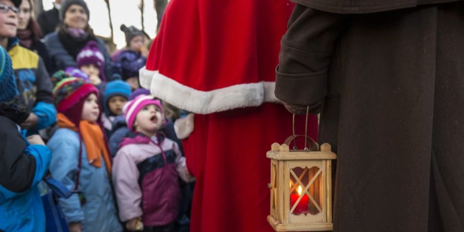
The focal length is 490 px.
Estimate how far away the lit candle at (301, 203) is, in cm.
168.9
